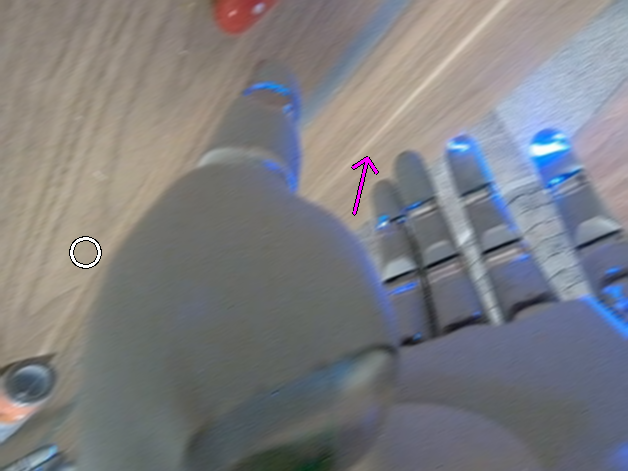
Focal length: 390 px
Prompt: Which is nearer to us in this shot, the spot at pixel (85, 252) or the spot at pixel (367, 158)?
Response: spot at pixel (85, 252)

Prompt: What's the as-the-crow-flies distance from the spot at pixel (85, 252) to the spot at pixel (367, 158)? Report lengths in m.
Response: 0.24

